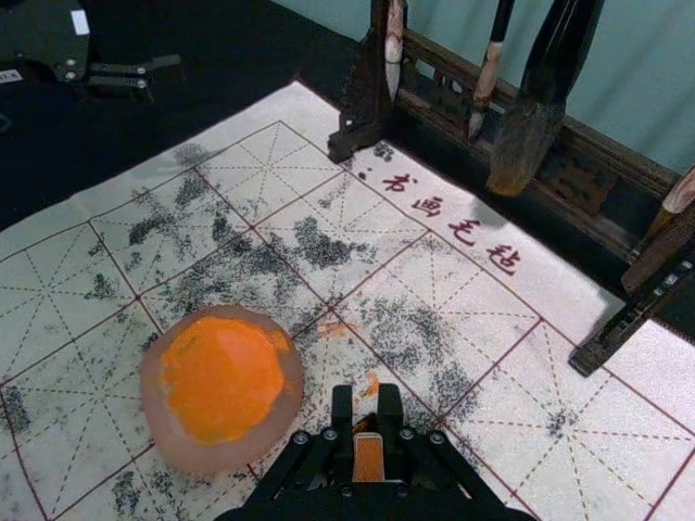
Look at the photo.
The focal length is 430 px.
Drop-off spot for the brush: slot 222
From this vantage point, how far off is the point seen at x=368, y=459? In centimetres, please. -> 13.3 cm.
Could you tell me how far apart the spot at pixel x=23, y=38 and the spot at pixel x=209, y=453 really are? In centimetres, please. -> 27.9 cm.
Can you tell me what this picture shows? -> It shows a black gripper over a pale mat with red grid lines and dark smudges, with a round dish of orange paint on it and brushes hanging from a dark wooden rack.
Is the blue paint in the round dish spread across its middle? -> The paint in the middle of the dish is orange, not blue.
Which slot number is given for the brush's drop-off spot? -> Slot 222
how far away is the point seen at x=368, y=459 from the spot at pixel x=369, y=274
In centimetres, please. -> 18.1 cm.
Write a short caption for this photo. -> A robot gripper reaches over a gridded calligraphy mat beside a rack of hanging brushes.
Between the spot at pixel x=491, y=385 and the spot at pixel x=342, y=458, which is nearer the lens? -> The spot at pixel x=342, y=458.
